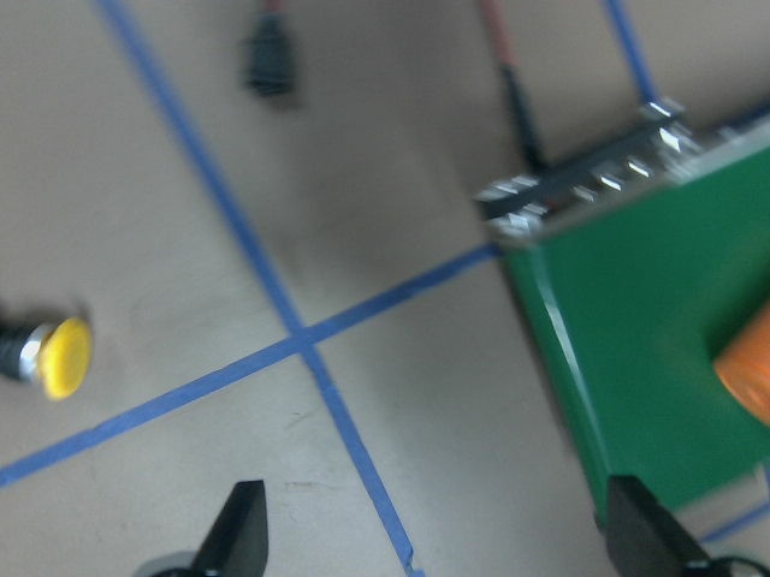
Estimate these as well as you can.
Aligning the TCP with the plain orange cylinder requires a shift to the right.
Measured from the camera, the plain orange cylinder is 0.267 meters away.
